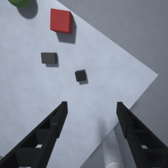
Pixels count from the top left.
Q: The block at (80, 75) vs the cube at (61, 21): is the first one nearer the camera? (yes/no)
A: No.
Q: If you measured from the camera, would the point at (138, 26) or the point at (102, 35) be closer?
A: The point at (102, 35).
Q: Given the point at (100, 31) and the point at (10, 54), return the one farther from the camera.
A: The point at (100, 31).
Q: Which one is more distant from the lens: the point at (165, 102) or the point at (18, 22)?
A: The point at (165, 102).
